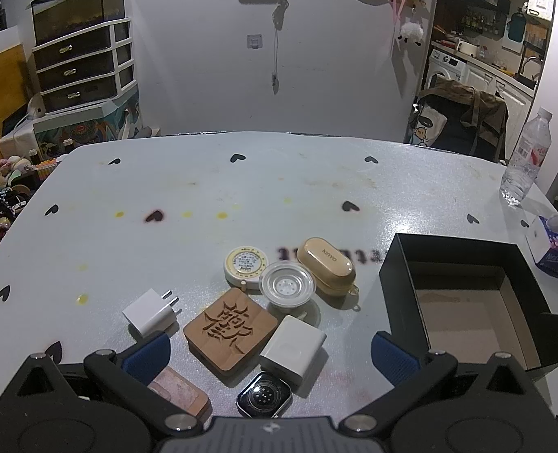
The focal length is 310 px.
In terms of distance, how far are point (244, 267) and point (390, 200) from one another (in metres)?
0.281

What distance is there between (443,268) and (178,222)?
36.4 centimetres

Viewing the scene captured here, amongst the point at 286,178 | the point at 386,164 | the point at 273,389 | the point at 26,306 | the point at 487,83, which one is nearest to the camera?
the point at 273,389

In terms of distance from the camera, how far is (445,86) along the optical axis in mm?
999

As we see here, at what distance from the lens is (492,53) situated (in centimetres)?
208.4

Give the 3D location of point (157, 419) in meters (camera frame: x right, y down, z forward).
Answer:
(-0.028, 0.043, 0.055)

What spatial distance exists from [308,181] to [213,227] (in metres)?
0.184

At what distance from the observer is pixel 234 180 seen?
49.4cm

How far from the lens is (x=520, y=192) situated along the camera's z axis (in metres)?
0.499

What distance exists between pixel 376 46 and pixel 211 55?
623mm

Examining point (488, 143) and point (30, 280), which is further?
point (488, 143)

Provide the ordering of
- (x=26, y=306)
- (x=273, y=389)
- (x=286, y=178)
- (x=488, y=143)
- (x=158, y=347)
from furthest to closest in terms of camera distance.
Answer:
(x=488, y=143) > (x=286, y=178) > (x=26, y=306) > (x=273, y=389) > (x=158, y=347)

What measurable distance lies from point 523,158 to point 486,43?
2.935 m

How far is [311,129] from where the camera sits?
1.233 metres

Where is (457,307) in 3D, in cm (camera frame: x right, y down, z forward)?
(22.3, 9.4, 32.3)

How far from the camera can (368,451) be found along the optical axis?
46 mm

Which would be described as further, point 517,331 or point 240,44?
point 240,44

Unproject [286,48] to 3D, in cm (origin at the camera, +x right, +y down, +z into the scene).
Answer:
(3.2, -67.8, 101.2)

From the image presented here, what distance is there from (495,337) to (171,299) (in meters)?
0.396

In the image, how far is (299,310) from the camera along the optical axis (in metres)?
0.318

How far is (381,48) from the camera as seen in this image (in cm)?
99.2

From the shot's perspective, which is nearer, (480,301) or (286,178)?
(480,301)

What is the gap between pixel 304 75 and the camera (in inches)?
42.74
